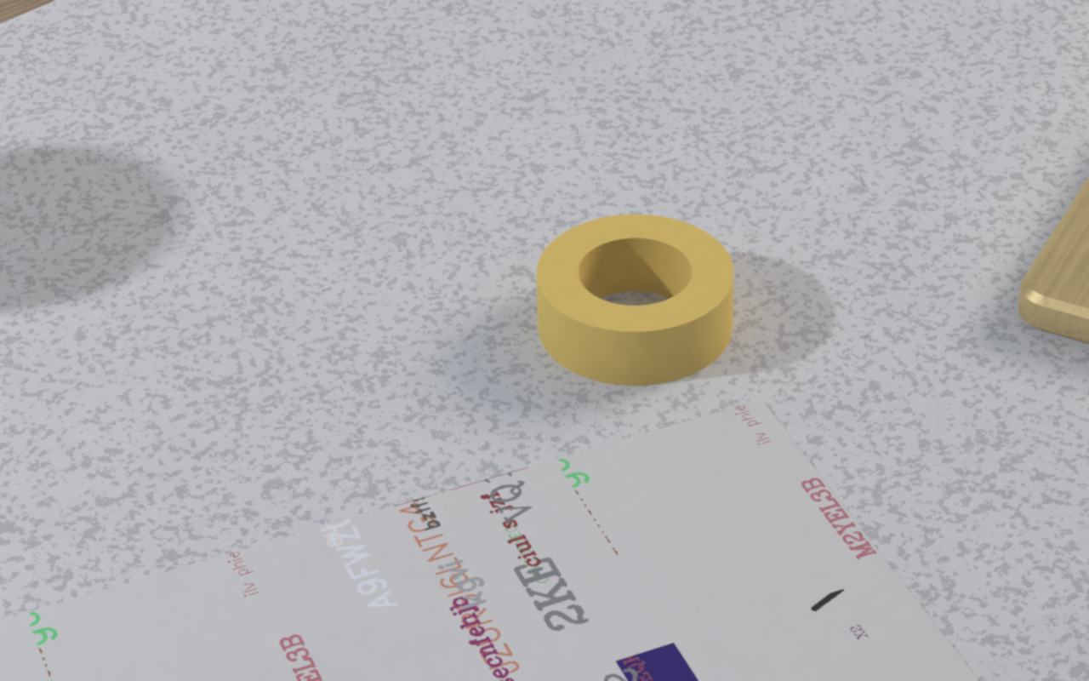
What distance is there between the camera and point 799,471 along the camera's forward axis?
0.700 m

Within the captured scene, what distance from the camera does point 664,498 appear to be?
692mm

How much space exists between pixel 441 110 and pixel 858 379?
0.185 meters

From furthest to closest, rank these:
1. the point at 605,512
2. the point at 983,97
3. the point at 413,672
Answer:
1. the point at 983,97
2. the point at 605,512
3. the point at 413,672

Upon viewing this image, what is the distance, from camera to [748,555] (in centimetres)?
67.4

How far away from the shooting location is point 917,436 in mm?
710

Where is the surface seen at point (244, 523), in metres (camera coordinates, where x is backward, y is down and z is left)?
(-0.689, 0.048, 0.078)

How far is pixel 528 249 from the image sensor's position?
2.565 ft

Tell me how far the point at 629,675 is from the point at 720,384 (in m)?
0.116

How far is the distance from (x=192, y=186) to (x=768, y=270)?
0.181 metres

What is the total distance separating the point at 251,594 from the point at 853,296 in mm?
203

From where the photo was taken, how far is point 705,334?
728mm

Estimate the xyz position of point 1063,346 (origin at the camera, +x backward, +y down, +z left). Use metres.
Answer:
(-0.739, 0.002, -0.146)

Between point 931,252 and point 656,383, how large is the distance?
10.2cm

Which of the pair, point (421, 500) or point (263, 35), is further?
point (263, 35)

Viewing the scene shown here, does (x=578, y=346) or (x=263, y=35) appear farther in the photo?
(x=263, y=35)

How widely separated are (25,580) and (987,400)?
0.262 m

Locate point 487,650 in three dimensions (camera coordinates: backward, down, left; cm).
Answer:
(-64.9, 7.6, 1.4)

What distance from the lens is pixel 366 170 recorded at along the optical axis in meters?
0.817

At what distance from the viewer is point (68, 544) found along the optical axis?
26.93 inches

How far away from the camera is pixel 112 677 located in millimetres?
645

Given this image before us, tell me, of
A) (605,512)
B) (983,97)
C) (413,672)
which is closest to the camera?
(413,672)

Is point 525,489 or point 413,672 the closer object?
point 413,672
